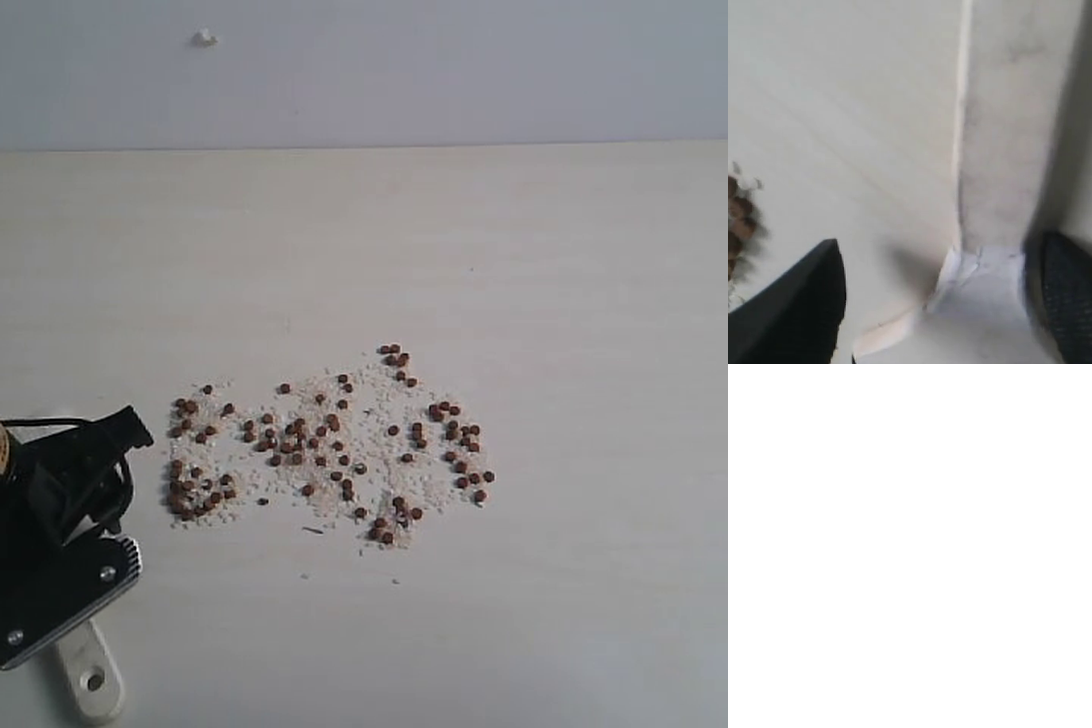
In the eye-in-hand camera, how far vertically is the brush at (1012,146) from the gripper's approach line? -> Shift 1.6 inches up to line up.
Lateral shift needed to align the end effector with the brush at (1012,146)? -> 0.7 inches right, roughly.
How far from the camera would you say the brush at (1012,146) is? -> Roughly 4.0 inches.
